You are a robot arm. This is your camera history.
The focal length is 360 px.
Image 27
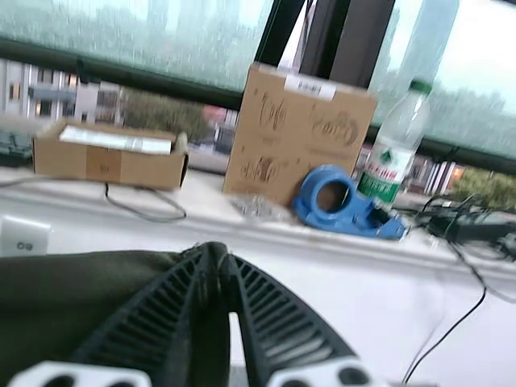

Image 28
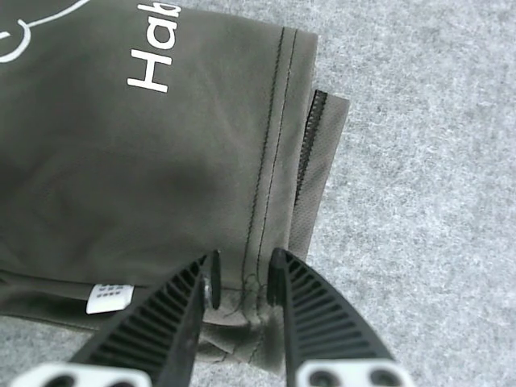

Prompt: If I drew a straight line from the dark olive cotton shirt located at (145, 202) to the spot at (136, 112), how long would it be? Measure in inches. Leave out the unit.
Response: 1.7

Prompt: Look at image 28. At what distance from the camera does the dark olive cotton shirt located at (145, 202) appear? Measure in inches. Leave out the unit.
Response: 6.2

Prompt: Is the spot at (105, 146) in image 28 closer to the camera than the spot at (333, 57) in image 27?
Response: Yep.

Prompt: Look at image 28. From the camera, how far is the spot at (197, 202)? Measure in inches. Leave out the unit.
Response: 6.4

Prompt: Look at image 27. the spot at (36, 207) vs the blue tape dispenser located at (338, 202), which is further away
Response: blue tape dispenser located at (338, 202)

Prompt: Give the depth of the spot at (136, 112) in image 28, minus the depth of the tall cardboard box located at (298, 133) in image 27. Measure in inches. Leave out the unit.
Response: -14.1

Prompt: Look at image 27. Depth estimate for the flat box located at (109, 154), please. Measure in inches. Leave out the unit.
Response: 18.1

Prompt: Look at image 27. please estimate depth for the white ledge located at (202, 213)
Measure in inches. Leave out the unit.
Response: 18.9

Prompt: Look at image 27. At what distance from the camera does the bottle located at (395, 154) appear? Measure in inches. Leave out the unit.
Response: 21.1

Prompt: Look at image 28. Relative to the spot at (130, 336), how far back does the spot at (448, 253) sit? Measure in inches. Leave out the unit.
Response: 4.0

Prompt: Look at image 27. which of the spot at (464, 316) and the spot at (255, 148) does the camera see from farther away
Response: spot at (464, 316)

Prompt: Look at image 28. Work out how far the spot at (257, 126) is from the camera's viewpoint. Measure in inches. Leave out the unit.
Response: 6.9

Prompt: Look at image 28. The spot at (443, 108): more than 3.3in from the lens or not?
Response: Yep.

